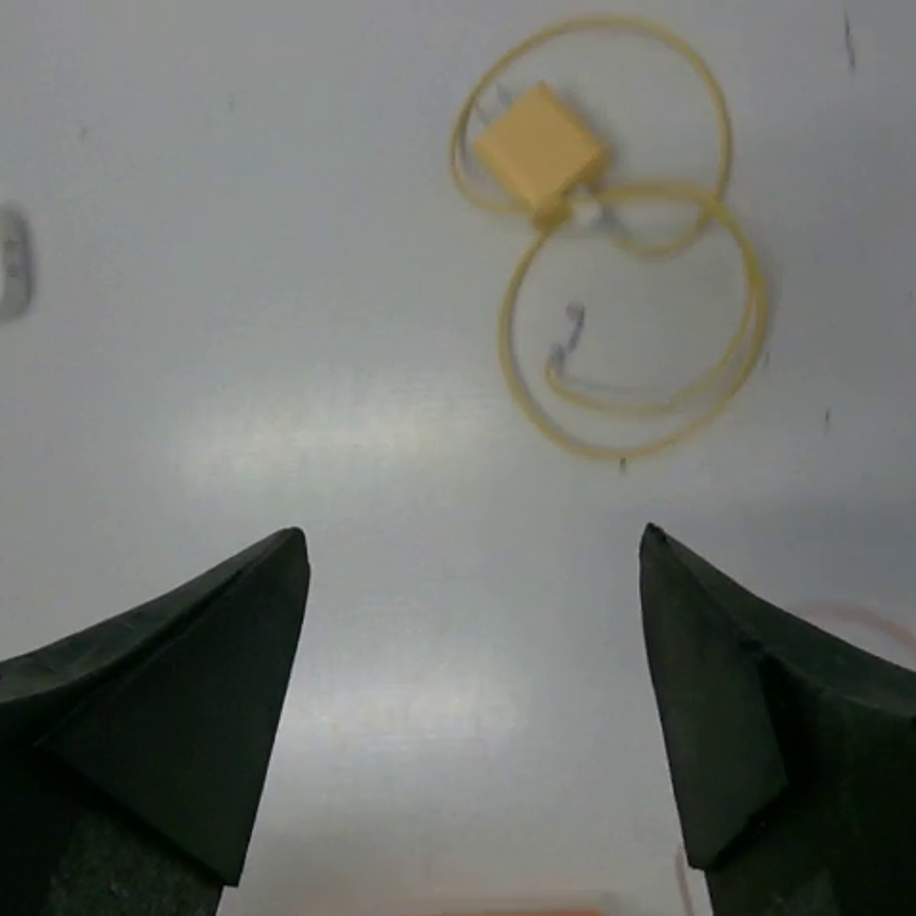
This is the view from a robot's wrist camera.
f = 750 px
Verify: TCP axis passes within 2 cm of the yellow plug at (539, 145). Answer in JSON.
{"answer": false}

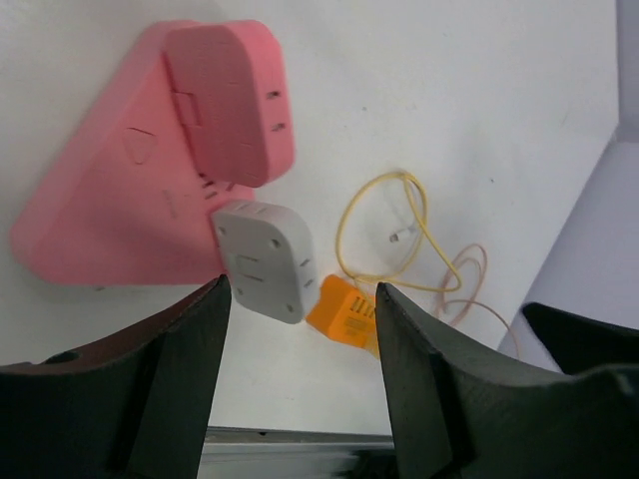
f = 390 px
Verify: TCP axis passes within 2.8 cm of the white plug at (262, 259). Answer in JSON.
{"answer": false}

